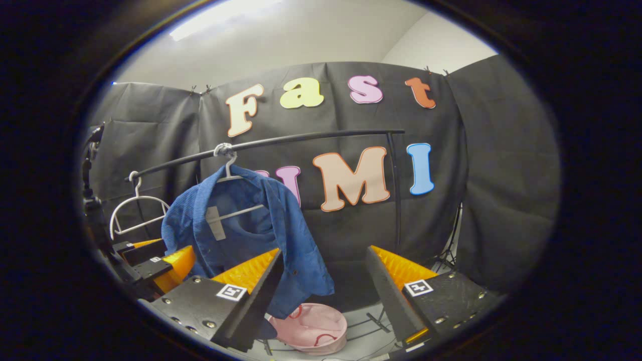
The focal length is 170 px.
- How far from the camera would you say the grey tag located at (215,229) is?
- 26.9 centimetres.
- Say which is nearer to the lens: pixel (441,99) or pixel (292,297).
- Pixel (292,297).
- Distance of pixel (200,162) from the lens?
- 73.7 centimetres.
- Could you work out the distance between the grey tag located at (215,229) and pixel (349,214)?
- 62.2 centimetres.
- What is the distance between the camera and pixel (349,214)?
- 77.4 centimetres.
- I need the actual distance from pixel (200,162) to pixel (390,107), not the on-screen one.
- 113.4 centimetres.
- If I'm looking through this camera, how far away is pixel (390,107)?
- 71.6 centimetres.
